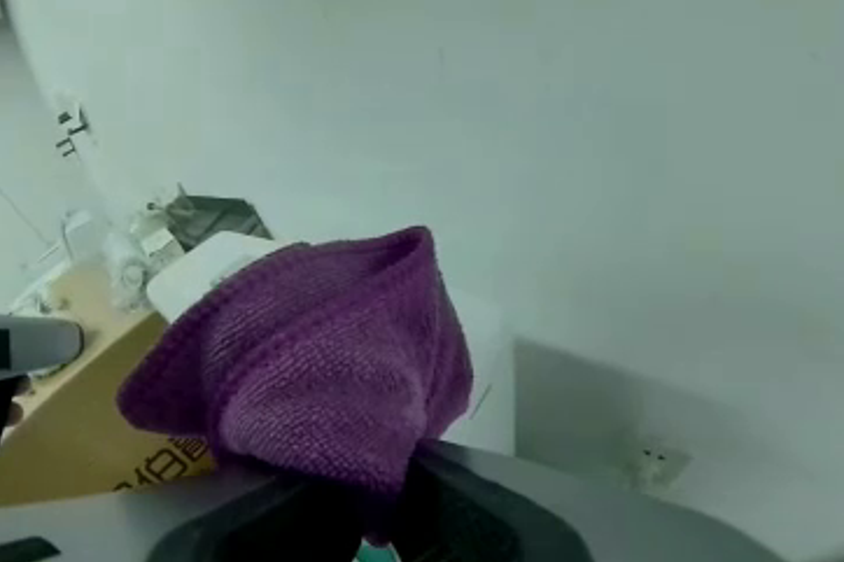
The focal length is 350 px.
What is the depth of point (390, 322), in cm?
10.0
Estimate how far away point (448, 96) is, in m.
0.247
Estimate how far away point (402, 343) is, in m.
0.101
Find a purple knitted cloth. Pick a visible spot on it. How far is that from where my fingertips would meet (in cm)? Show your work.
Where the fingertips would meet: at (362, 424), depth ≈ 10.7 cm
Purple knitted cloth: at (327, 355), depth ≈ 9.1 cm
Forward = object depth - fingertip depth = 9.1 - 10.7 = -1.6 cm
Right of the fingertips ≈ -0.8 cm
Down from the fingertips ≈ -2.7 cm
Distance = √(forward² + right² + down²) = √((-1.6)² + (-0.8)² + (-2.7)²) = 3.2 cm
